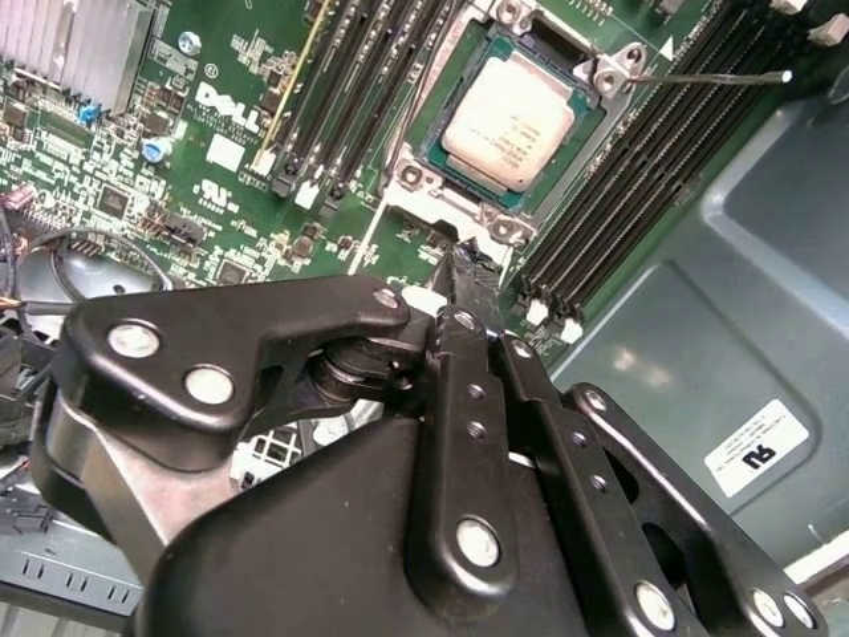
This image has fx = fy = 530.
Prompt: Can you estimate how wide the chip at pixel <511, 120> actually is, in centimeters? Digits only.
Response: 4.2

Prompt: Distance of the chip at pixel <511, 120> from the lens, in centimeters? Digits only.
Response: 20.6

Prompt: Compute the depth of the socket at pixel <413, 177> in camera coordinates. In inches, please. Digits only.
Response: 8.7

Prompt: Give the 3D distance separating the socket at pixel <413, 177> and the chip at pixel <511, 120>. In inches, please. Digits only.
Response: 1.8

